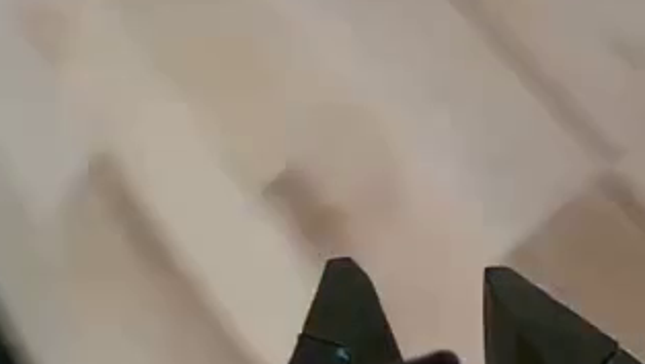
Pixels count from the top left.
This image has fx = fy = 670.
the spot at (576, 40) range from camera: 6 inches.
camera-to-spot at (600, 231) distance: 6 inches.
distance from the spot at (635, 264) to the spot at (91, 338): 8 inches.
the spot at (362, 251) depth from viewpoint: 8 inches.
